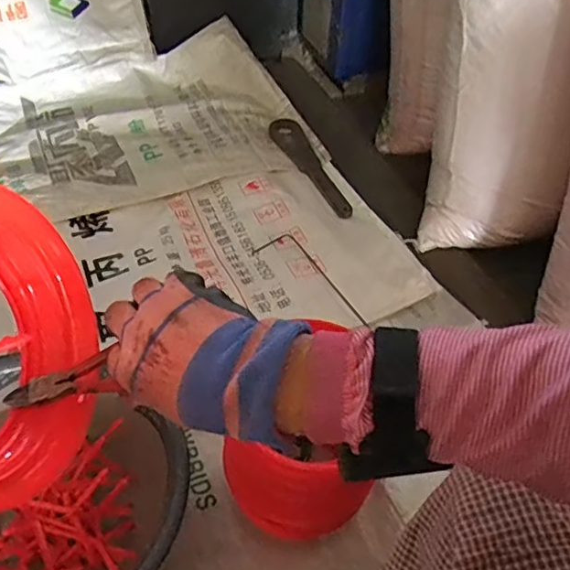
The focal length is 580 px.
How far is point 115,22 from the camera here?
55.23 inches

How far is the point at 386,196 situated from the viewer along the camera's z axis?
3.854 feet

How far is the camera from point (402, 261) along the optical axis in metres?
1.027

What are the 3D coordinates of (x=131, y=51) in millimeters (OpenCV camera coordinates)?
(-376, -570, 1412)

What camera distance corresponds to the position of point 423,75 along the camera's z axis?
3.953ft

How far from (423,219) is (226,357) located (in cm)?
84.1

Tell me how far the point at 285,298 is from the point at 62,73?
85.1cm

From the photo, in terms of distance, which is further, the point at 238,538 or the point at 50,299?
the point at 238,538

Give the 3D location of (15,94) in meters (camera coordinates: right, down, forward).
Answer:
(-0.635, -0.448, 1.348)

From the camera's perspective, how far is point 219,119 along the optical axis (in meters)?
1.336

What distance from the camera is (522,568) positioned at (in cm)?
42.3

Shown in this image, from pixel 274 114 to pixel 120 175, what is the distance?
39.6 cm

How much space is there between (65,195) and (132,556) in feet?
2.357

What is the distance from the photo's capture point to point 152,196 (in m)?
1.143

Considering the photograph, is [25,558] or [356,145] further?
[356,145]

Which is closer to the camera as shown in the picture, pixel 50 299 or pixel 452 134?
pixel 50 299

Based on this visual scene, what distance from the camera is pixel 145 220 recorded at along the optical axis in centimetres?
110.2

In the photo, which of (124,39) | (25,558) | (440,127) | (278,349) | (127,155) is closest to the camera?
(278,349)

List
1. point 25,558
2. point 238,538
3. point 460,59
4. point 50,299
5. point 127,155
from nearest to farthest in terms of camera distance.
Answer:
point 50,299
point 25,558
point 238,538
point 460,59
point 127,155

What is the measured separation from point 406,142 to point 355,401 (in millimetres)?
1077

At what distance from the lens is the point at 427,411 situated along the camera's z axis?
30.1cm

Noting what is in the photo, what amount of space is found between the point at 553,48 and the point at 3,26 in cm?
119.3

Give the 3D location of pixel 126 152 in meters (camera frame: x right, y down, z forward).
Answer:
(-0.340, -0.285, 1.238)
